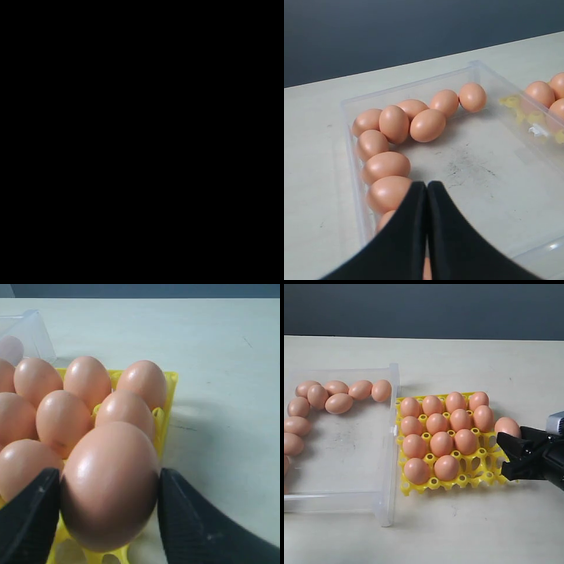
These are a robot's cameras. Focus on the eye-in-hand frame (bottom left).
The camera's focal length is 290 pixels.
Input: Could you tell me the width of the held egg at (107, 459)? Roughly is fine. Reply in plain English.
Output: 4 cm wide.
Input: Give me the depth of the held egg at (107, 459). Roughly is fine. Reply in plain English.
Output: Maybe 11 cm.
